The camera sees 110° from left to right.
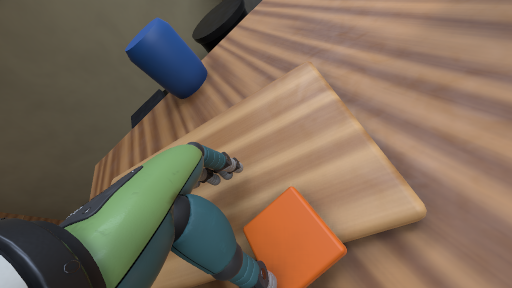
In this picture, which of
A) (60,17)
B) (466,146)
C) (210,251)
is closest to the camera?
(210,251)

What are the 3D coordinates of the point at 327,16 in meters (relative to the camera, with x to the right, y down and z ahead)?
(0.147, -0.262, 0.369)

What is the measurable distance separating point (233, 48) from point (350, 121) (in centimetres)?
43.3

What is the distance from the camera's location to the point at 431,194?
0.162 m

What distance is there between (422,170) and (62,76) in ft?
8.686

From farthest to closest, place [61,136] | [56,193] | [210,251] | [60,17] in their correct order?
[56,193]
[61,136]
[60,17]
[210,251]

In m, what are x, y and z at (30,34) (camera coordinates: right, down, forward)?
(-1.889, -0.917, 1.508)

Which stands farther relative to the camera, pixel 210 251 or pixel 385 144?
pixel 385 144

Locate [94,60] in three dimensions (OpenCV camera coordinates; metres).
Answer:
(-1.604, -0.829, 1.788)

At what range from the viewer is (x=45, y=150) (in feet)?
6.494

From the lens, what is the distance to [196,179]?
11.3cm

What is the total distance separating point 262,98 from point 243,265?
9.70 inches

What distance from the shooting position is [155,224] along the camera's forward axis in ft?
0.237

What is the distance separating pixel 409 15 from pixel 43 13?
248.6cm

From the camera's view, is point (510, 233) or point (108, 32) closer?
point (510, 233)

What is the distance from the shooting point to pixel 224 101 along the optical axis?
405 millimetres

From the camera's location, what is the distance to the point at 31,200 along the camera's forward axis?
2.173m

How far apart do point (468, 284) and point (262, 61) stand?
42.4 cm

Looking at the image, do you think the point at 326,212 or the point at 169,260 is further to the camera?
the point at 169,260

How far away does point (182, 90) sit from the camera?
484 mm

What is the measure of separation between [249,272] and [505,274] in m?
0.177

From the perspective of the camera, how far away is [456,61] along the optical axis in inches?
8.12

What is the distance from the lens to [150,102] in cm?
163.6
